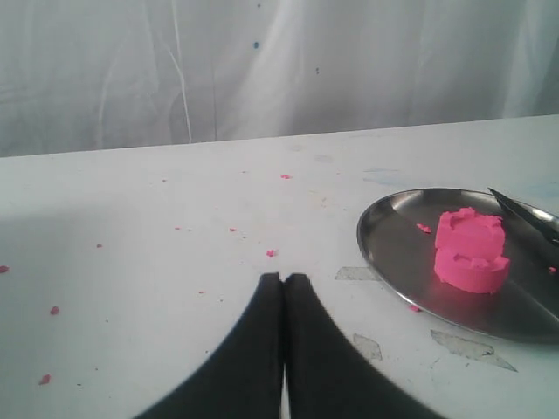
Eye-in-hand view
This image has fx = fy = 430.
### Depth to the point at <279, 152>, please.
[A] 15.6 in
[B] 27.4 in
B

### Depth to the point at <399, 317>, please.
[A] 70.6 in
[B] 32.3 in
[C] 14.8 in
C

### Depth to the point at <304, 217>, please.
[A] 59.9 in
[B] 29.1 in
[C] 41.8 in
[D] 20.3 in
D

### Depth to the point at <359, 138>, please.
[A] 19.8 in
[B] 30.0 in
B

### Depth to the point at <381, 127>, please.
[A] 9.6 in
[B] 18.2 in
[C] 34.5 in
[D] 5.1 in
C

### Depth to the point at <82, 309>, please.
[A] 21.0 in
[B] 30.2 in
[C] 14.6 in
C

